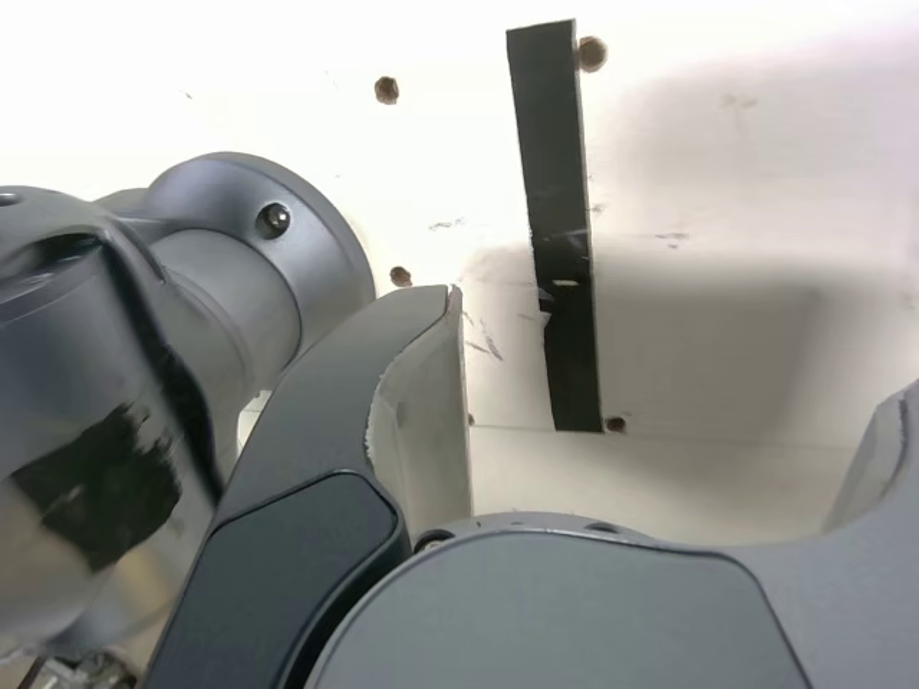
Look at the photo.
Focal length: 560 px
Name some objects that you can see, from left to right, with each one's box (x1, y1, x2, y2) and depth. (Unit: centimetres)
1. black tape strip: [11, 405, 181, 573]; 14.4 cm
2. black tape strip: [507, 20, 602, 432]; 16.4 cm

